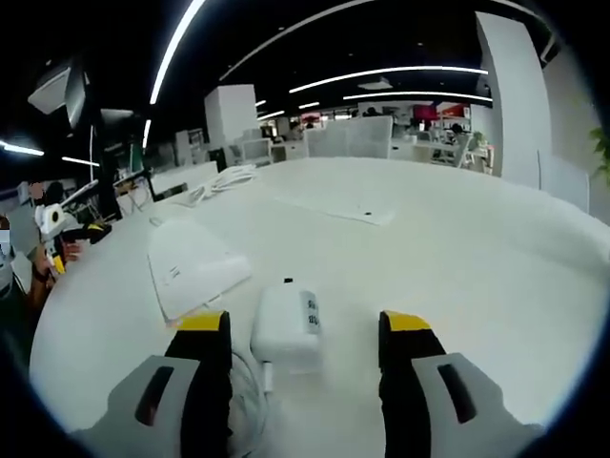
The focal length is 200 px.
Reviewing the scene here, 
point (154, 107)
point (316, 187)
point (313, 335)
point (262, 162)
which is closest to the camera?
point (313, 335)

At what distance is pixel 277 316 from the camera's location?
0.315 ft

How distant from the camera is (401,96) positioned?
11.589ft

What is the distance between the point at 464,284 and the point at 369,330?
9.9cm

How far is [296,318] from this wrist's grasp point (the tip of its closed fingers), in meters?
0.04

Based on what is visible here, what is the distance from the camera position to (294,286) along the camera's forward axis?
117 mm

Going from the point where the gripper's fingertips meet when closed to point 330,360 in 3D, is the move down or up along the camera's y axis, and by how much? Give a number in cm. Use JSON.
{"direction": "down", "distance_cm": 2.3}

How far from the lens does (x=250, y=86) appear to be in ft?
13.54

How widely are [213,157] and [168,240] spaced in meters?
4.79

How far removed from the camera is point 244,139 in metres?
3.89

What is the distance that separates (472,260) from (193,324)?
0.24 m

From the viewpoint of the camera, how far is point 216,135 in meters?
4.32

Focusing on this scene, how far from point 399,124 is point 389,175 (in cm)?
444.3

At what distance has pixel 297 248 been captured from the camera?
0.728 ft

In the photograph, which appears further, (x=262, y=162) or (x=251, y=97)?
(x=251, y=97)

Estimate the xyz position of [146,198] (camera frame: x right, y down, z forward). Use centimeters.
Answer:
(-156.6, -29.2, 152.1)

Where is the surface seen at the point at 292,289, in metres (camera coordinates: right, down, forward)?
(-0.007, 0.036, 0.114)

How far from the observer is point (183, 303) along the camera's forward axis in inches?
5.32

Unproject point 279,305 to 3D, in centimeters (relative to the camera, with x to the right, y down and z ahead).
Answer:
(-1.4, 4.2, 10.3)

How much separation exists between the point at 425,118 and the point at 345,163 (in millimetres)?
4211

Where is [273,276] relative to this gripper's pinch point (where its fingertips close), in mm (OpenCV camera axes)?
(-41, -11, 54)

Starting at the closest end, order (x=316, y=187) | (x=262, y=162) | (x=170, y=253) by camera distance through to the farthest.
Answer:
1. (x=170, y=253)
2. (x=316, y=187)
3. (x=262, y=162)

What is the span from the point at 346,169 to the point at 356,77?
491.0 cm

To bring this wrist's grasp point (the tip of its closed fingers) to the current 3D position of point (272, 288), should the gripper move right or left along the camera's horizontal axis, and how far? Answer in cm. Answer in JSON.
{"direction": "left", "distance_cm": 3.1}

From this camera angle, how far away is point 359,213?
0.953 ft

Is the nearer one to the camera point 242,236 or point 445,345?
point 445,345

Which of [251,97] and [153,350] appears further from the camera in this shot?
[251,97]
